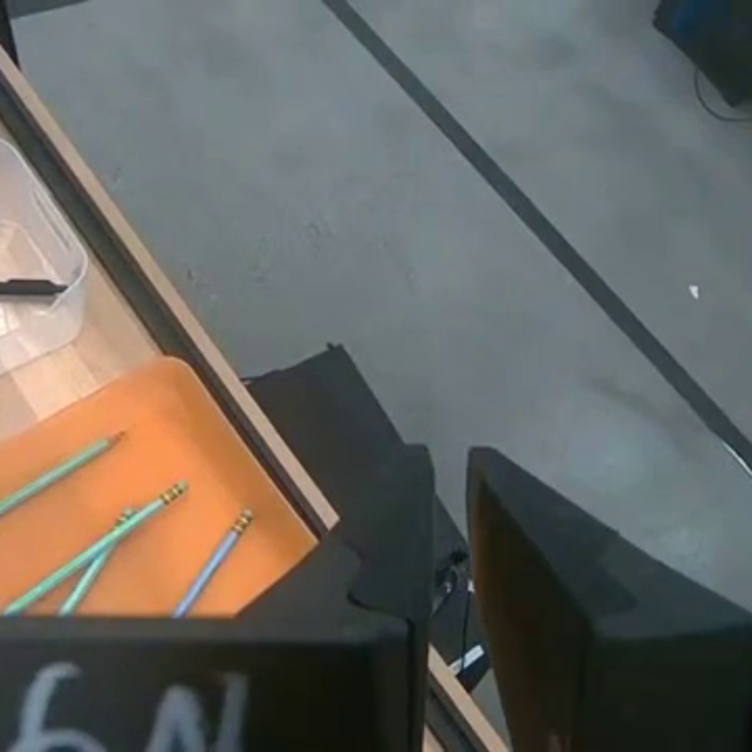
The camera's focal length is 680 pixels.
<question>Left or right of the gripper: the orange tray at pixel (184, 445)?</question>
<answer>Left, that's it.</answer>
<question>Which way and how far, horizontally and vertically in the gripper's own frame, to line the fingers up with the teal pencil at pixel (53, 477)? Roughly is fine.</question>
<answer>Aligning the claw with the teal pencil at pixel (53, 477) in the gripper frame takes 0.22 meters to the left and 0.17 meters down.</answer>
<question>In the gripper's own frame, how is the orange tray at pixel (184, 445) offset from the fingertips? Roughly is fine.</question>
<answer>Using the gripper's own axes, the move from the fingertips to the orange tray at pixel (184, 445) is 0.14 meters to the left, 0.16 meters down and 0.34 meters forward.</answer>
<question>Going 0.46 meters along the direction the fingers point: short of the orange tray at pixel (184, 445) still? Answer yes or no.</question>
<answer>No.</answer>
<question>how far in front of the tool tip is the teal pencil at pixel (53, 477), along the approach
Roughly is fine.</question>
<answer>Roughly 0.30 meters.</answer>
